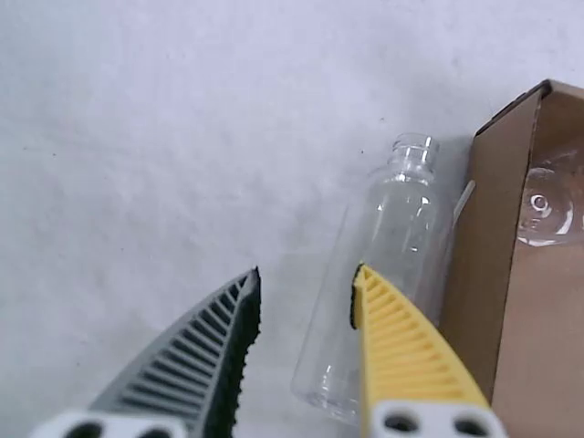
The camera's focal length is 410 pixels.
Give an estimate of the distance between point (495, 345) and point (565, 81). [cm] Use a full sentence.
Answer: The Euclidean distance from point (495, 345) to point (565, 81) measures 15.1 centimetres.
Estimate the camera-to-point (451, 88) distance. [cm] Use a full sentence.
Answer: Point (451, 88) sits 19.9 centimetres from the camera.
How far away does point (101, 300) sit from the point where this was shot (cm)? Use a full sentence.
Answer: In this image, the depth of point (101, 300) is roughly 16.5 centimetres.
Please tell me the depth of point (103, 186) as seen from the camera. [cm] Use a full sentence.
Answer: Point (103, 186) is at a depth of 17.4 centimetres.
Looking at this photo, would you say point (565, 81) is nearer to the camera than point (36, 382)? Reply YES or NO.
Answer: NO
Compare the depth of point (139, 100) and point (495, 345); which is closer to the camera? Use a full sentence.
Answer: Out of point (139, 100) and point (495, 345), closest to the camera is point (495, 345).
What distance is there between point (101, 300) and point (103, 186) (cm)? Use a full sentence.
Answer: The actual distance between point (101, 300) and point (103, 186) is close to 4.7 centimetres.
